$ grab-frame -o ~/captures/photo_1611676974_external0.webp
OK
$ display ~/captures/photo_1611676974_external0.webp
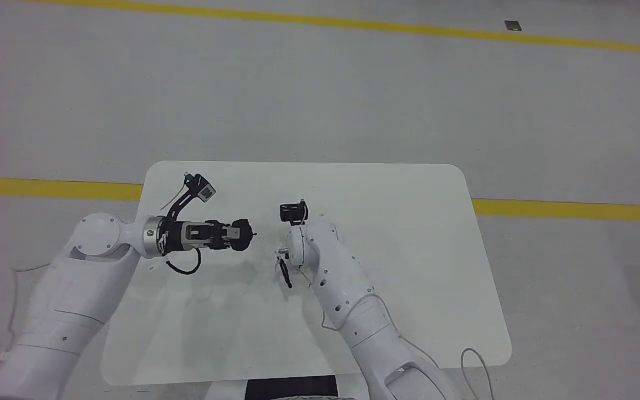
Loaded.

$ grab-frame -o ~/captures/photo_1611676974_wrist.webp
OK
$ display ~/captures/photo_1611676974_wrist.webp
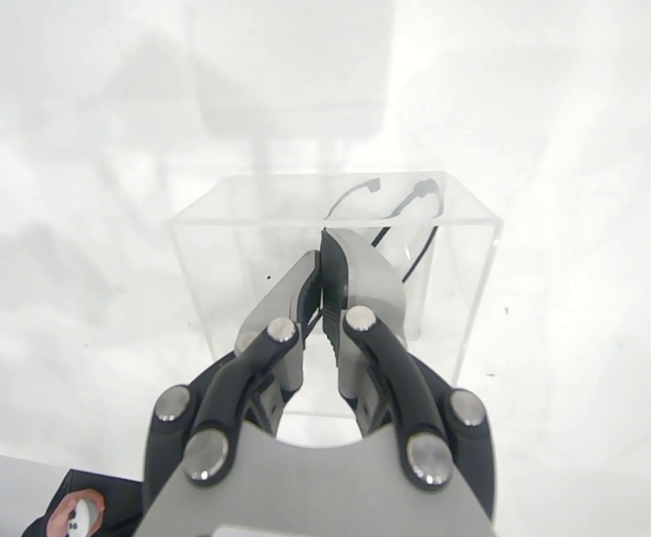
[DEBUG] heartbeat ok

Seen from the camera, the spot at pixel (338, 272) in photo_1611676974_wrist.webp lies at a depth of 10 centimetres.
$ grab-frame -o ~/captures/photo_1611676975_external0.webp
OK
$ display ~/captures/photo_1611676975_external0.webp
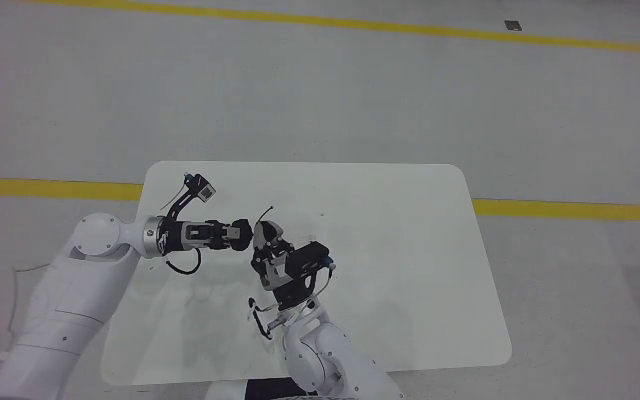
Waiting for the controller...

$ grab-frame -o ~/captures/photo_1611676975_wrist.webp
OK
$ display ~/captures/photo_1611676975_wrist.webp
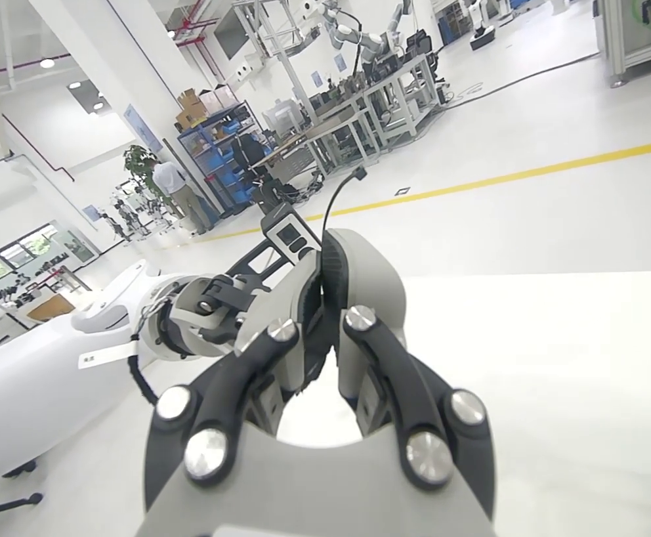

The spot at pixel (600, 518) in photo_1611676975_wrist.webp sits 25 centimetres from the camera.
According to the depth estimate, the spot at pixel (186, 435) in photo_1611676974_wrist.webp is 7 centimetres from the camera.
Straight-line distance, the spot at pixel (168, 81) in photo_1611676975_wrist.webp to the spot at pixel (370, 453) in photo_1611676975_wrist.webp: 570 centimetres.
